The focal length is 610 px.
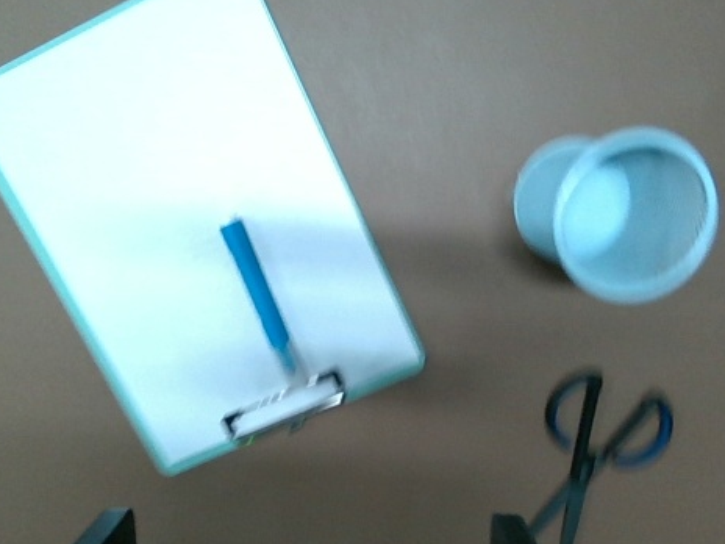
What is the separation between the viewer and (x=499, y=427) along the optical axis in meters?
0.46

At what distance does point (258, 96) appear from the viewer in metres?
0.41

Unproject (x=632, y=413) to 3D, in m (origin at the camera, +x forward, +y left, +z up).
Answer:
(0.455, -0.206, -0.108)

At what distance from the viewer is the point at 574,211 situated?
1.368ft

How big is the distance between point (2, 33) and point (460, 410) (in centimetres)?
41.1

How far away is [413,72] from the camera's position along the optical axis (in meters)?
0.41

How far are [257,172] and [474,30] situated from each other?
17.2 cm

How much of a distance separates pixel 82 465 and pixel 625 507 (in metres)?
0.43

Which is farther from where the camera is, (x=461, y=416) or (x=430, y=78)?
(x=461, y=416)

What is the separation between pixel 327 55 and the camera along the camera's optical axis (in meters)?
0.41

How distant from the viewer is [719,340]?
0.45 m

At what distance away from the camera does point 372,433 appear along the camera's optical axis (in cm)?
45.8

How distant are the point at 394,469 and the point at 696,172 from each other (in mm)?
291

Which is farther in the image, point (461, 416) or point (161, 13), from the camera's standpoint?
point (461, 416)

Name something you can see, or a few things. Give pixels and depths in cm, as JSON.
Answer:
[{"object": "clipboard", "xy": [183, 229], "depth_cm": 42.7}]

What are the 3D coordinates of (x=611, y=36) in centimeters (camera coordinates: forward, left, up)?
(40.8, -16.5, 15.5)

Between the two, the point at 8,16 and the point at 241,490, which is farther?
the point at 241,490

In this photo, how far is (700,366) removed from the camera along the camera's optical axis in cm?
44.9
